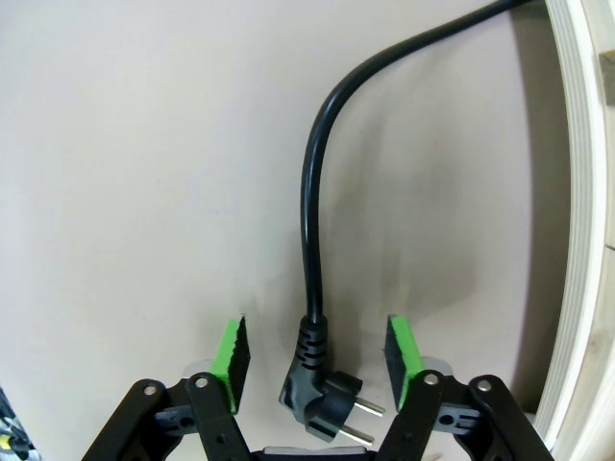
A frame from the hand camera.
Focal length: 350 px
Q: depth from camera for the plug located at <324, 401>
Reply in plain English.
A: Looking through the camera, the plug located at <324, 401> is about 5.8 in away.
Q: distance camera the spot at <200, 215>
Reply in plain English.
A: From where the picture was taken, the spot at <200, 215> is about 6.2 in away.
Q: Taking 10 in as the threshold, is the spot at <131, 79> beyond it from the camera? (yes/no)
A: no
Q: For the log: distance between the plug located at <324, 401> and the spot at <131, 79>? Reply in plain English.
A: Measured in 3D, the distance from the plug located at <324, 401> to the spot at <131, 79> is 7.1 in.
Q: Quick one: depth of the spot at <193, 129>? Reply in plain English.
A: The image puts the spot at <193, 129> at a depth of 5.8 in.
Q: So is the spot at <297, 377> further from the camera than 10 in, would you say? (yes/no)
A: no
